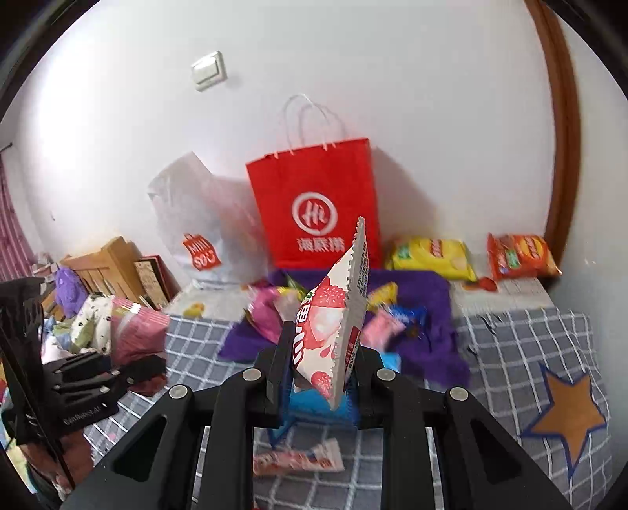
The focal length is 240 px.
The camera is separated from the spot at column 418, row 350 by 31.3 cm.
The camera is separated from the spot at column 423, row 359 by 27.2 cm.
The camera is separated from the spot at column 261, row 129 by 45.4 cm.
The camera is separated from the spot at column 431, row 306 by 36.0 cm.
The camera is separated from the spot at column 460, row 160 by 40.1 cm.
